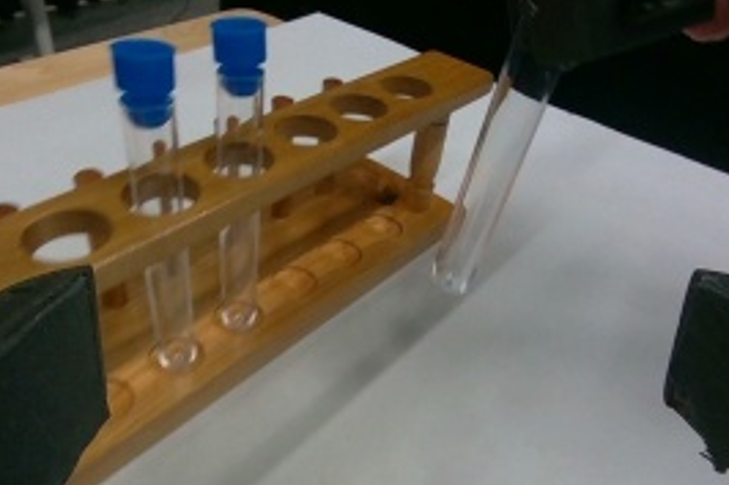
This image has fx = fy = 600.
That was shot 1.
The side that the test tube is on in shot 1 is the left.
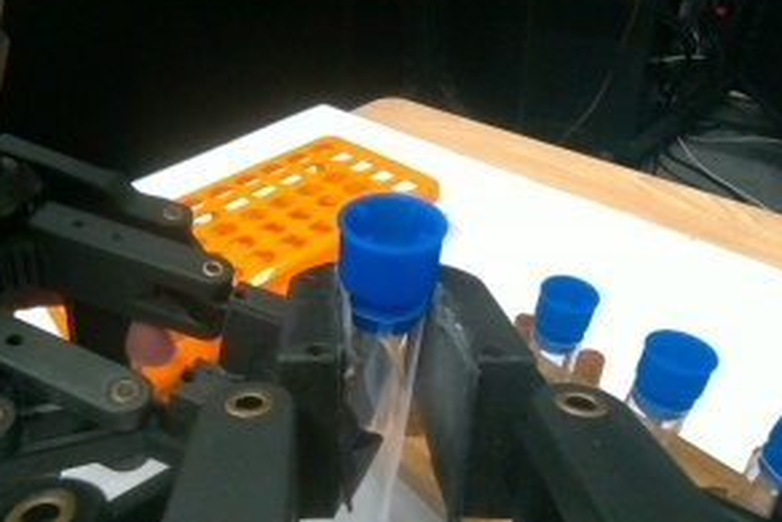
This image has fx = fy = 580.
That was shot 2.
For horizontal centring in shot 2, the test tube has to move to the left.
